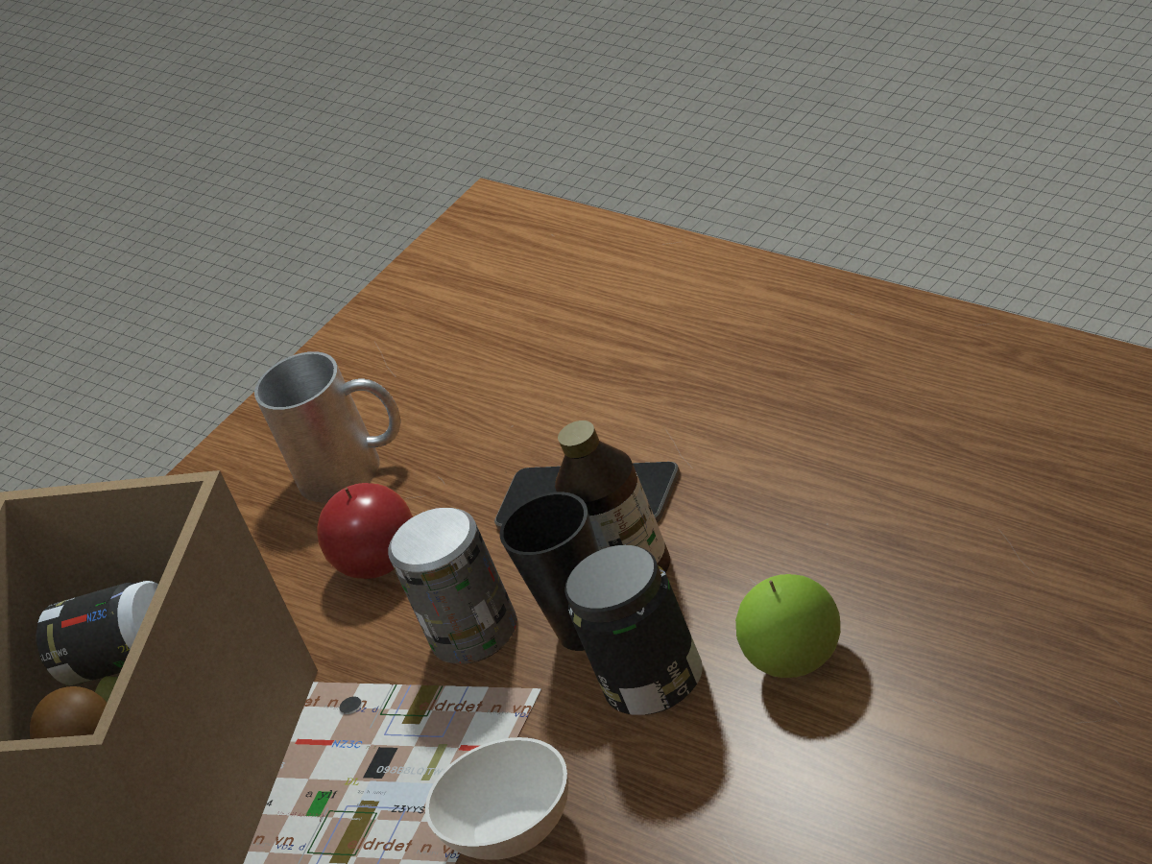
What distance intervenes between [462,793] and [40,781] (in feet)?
1.063

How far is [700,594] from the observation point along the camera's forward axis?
3.201m

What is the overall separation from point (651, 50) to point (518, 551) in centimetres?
233.8

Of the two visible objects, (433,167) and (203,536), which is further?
(433,167)

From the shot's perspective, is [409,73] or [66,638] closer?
[66,638]

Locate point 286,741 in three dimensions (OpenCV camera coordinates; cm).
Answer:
(-23.1, 24.7, 321.5)

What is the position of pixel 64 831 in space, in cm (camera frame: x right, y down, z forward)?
(-38.3, 29.9, 301.3)

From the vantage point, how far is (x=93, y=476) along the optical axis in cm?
503.6

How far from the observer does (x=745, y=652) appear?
3.069m

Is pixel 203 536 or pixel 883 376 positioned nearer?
pixel 203 536

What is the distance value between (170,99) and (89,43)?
259mm

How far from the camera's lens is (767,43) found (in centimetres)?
530.3

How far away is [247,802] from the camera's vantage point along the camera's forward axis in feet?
10.308

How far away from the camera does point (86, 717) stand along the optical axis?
309.2 centimetres

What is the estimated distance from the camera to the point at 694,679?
3107mm

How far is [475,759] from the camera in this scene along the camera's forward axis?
307.8 cm

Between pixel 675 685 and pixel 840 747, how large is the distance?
15.1 centimetres
